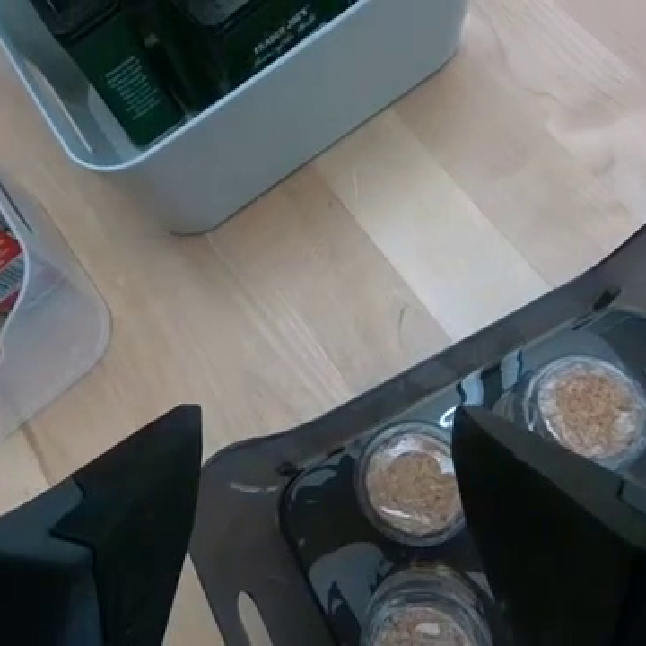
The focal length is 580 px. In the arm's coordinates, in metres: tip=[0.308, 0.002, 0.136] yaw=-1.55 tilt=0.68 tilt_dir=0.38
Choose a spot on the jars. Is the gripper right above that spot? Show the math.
Jars: at (408, 481)
Spot straight below the gripper: (385, 456)
Gap right in the picture ≈ 0.007 m
Gap up in the picture ≈ -0.009 m
Picture right, in the arm's axes = (cos(yaw), sin(yaw)) = (cos(-1.55), sin(-1.55)) = (0.021, -1.000)
Picture up, in the arm's axes = (-sin(yaw), cos(yaw)) = (1.000, 0.021)
Move = gap right * picture right + gap up * picture up = 0.007 * (0.021, -1.000) + (-0.009) * (1.000, 0.021) = (-0.009, -0.007) m
New position = tip + move = (0.308, 0.002) + (-0.009, -0.007) = (0.299, -0.005) m
Distance to move = sqrt((-0.009)^2 + (-0.007)^2) = 0.011 m
Lined up (within 0.02 m)? 0.011 < 0.02, so yes
